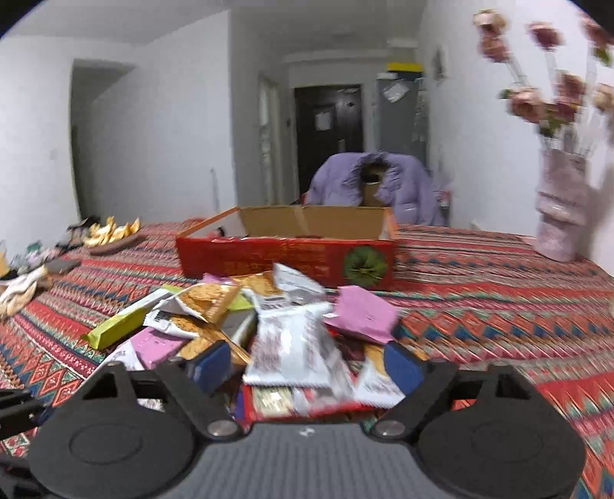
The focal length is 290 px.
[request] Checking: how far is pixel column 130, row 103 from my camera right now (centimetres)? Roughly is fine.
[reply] 255
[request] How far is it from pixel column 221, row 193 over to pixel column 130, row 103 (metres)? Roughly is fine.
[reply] 1.85
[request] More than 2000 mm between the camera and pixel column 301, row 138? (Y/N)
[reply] Y
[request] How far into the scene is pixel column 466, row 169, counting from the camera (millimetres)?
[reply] 1457
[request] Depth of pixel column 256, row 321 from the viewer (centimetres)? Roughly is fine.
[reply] 29
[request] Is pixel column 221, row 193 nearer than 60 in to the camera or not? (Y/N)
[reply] N
